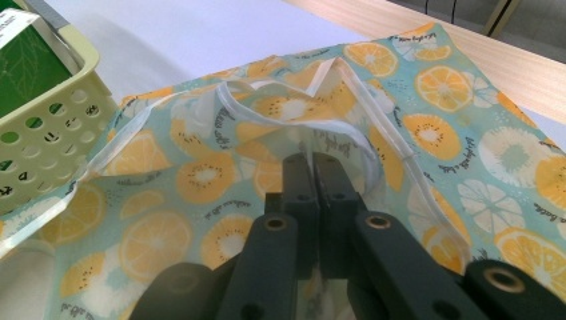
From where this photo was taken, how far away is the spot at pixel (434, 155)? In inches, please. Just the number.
8.3
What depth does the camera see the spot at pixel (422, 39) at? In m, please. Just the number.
0.279
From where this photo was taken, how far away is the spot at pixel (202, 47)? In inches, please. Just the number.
12.5
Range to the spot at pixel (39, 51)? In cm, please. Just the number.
19.5
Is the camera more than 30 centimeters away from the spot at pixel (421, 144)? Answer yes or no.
no
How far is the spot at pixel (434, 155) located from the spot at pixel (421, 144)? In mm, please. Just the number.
12
